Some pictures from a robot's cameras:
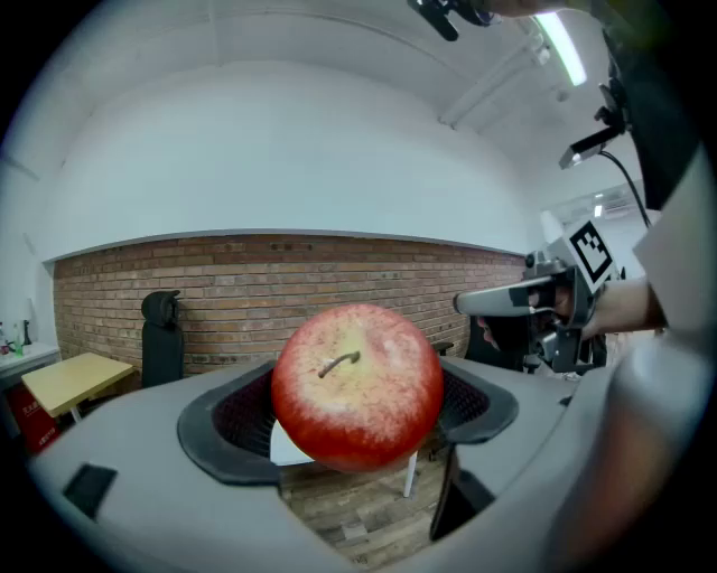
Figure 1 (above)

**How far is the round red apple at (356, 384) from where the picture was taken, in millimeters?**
around 58 millimetres

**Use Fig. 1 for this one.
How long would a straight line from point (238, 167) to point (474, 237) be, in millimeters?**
around 1656 millimetres

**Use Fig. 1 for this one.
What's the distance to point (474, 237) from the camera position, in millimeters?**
around 1207 millimetres

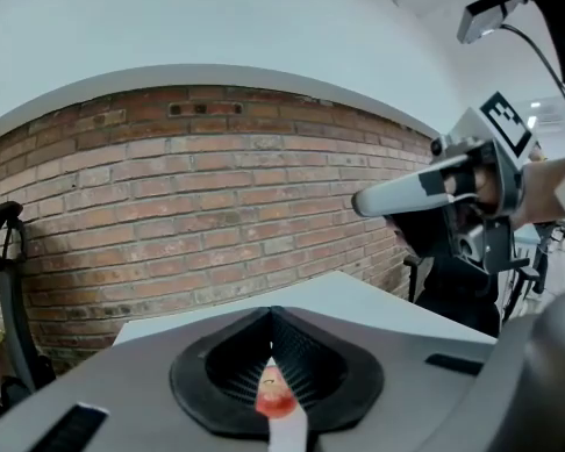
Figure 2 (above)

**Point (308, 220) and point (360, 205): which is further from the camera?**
point (308, 220)

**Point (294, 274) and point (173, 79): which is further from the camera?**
point (294, 274)

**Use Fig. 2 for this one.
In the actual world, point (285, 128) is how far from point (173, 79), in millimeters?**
around 373 millimetres

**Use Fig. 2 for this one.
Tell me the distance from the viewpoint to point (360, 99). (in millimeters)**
around 562 millimetres

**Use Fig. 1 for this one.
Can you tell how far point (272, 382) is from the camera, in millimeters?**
around 66 millimetres

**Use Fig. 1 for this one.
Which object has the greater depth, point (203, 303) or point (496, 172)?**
point (496, 172)

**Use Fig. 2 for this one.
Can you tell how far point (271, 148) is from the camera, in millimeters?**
around 546 millimetres

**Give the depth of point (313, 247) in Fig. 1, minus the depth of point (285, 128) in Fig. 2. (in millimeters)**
329 millimetres

